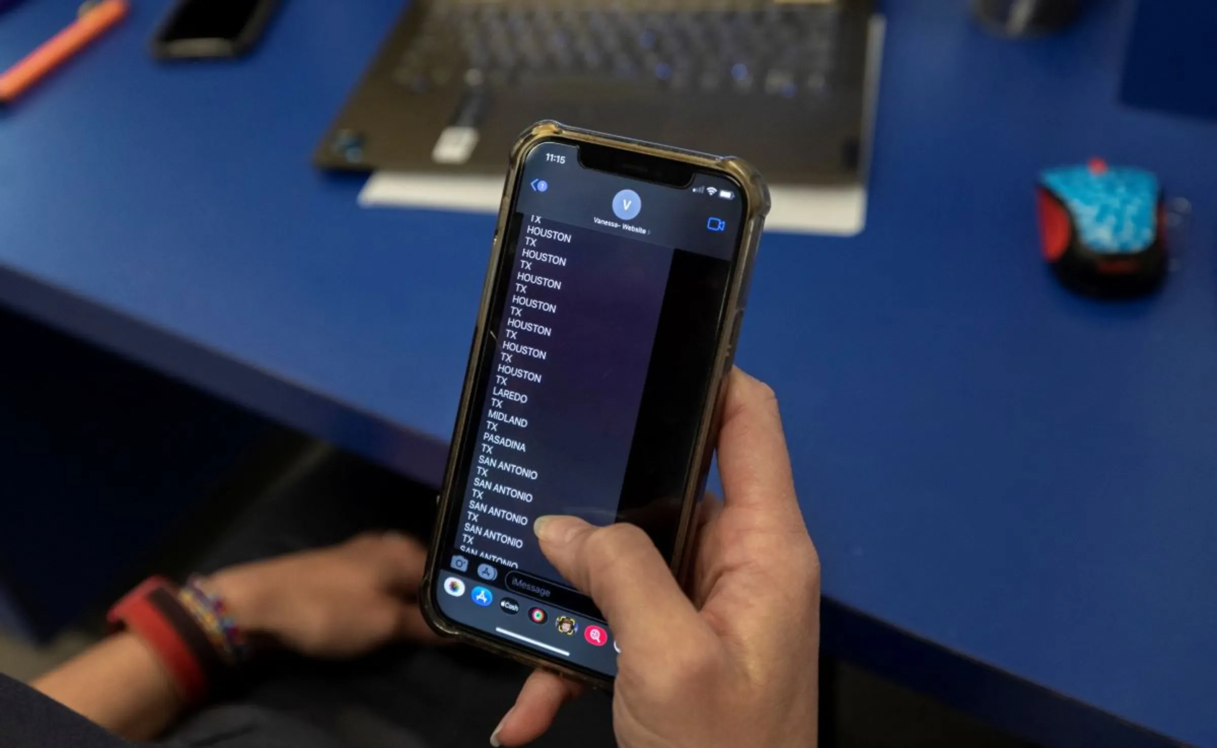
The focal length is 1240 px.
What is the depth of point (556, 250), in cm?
63.4
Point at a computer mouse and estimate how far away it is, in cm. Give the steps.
Location: (1104, 228)
Endpoints: (1059, 168), (1150, 290)
Apparent size = sqrt((1150 - 1059)^2 + (290 - 168)^2) = 152 px
Physical size ≈ 8.5 cm
Depth = focal length * physical size / apparent size = 1240 * 8.5 / 152 = 69.3 cm
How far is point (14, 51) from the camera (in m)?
0.94
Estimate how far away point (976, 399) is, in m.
0.67
